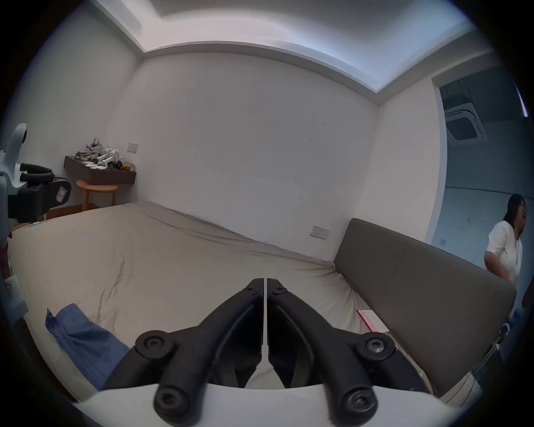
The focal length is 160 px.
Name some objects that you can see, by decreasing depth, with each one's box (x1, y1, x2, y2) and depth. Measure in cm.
white wall socket: [310, 226, 329, 240], 143.0 cm
pink and white book: [357, 309, 389, 333], 59.4 cm

